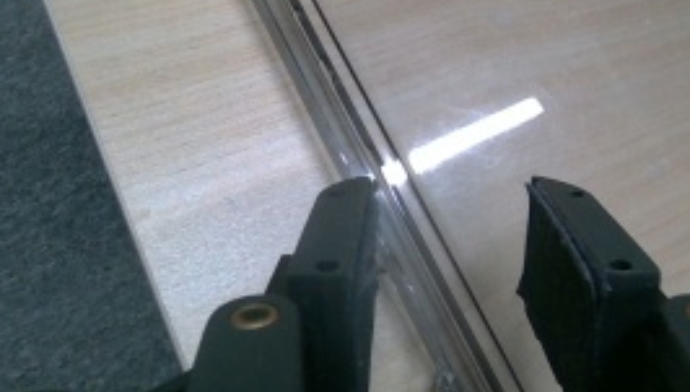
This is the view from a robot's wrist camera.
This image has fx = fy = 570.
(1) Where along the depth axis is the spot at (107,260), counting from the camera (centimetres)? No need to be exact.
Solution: 73 centimetres
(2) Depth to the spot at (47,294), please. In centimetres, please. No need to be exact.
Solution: 71 centimetres
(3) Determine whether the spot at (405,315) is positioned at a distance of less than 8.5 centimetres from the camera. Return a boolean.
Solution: false
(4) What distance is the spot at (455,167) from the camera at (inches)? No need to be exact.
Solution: 5 inches
